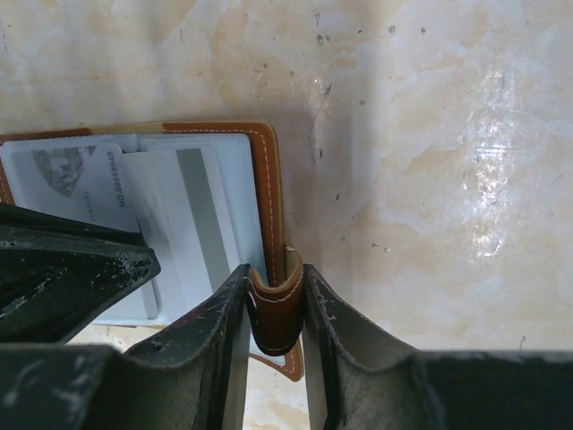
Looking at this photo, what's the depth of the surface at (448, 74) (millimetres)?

Its depth is about 132 millimetres.

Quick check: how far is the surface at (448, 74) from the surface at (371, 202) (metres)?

I'd say 0.053 metres.

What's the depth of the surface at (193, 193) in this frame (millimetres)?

Around 155 millimetres.

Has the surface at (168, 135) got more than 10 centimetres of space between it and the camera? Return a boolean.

True

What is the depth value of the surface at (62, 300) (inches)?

Roughly 5.5 inches.

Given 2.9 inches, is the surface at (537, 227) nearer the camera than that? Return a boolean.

False

